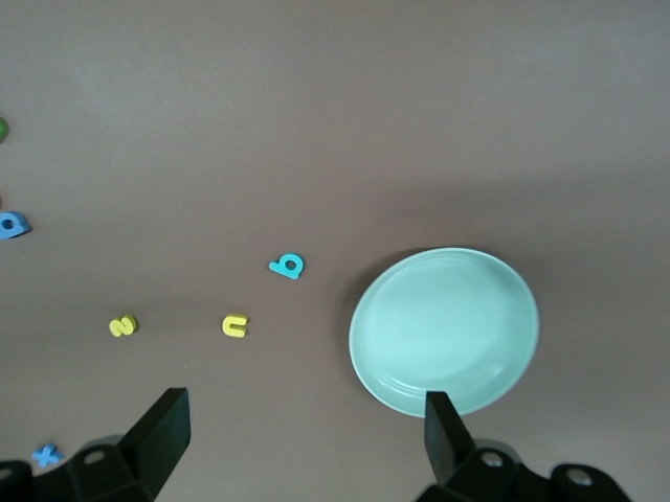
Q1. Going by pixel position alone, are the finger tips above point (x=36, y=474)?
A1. yes

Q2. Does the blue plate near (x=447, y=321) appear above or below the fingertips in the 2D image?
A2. above

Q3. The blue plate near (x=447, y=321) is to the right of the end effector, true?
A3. yes

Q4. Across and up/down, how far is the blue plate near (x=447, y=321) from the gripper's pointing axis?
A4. right: 5.2 inches, then down: 1.9 inches

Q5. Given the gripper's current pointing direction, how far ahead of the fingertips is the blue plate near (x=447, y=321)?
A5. 10.7 inches

